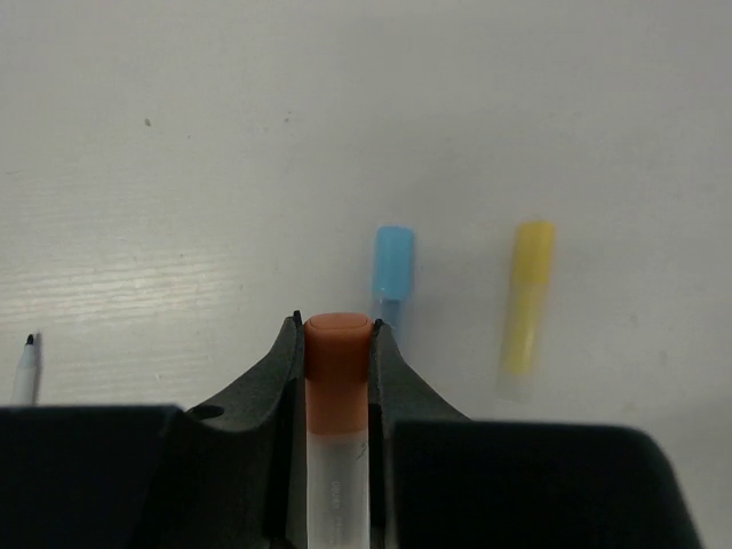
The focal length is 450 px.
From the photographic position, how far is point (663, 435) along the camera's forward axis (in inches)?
12.61

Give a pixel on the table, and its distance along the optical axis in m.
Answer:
[173, 150], 0.262 m

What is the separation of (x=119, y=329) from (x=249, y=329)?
73mm

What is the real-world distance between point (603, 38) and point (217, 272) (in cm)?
31.1

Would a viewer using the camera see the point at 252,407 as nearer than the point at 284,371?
Yes

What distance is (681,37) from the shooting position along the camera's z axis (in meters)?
0.33

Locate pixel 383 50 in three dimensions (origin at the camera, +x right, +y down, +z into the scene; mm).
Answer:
(12, -146, 286)

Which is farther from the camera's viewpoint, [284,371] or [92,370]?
[92,370]

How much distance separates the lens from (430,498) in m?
0.03

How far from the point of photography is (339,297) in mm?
278

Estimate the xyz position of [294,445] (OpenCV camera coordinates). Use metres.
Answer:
(-0.013, 0.030, 0.080)

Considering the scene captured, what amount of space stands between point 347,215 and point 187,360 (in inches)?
5.08

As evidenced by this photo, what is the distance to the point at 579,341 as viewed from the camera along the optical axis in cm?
30.8

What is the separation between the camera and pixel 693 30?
1.081ft

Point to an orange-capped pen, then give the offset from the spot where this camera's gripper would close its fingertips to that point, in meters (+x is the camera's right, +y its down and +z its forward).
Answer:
(337, 395), offset (-0.003, 0.020, -0.005)

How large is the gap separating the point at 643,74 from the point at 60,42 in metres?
0.38

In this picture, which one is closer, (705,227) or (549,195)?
(549,195)

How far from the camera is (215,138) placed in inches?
10.47

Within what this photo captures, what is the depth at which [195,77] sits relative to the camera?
0.867ft
